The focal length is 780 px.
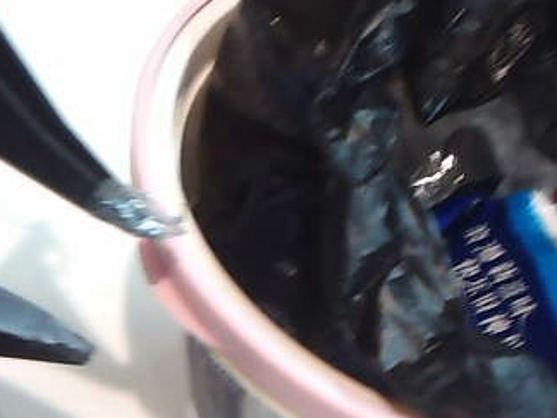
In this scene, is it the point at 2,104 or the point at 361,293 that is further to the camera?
the point at 361,293

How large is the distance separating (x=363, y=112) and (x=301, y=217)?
1.59 inches

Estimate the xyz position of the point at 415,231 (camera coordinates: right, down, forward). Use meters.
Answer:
(0.039, 0.007, 0.222)

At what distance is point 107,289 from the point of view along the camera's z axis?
531 millimetres

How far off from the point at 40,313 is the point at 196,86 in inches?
4.67

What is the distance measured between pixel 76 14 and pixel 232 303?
51.6cm

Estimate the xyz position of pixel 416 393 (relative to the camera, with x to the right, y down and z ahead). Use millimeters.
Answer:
(38, 51, 214)

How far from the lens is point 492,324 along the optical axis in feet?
0.910

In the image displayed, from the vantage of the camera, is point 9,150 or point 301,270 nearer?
point 9,150

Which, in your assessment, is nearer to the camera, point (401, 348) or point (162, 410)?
point (401, 348)

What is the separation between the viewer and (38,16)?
67.7 centimetres

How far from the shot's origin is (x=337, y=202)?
221mm

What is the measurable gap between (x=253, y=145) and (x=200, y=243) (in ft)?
0.150

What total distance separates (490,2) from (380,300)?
0.449 ft

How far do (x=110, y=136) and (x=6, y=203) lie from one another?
0.091m

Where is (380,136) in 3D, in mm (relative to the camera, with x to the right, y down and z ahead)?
(31, -22, 234)

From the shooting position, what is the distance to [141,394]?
0.491m

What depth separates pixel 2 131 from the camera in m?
0.192

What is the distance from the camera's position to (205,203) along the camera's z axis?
29.1cm

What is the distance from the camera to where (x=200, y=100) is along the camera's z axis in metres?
0.306

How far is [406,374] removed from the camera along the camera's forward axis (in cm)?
21.4

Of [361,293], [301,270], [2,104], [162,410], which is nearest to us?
[2,104]

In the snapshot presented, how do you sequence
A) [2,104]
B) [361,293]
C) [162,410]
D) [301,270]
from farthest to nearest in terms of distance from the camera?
[162,410] > [301,270] > [361,293] > [2,104]
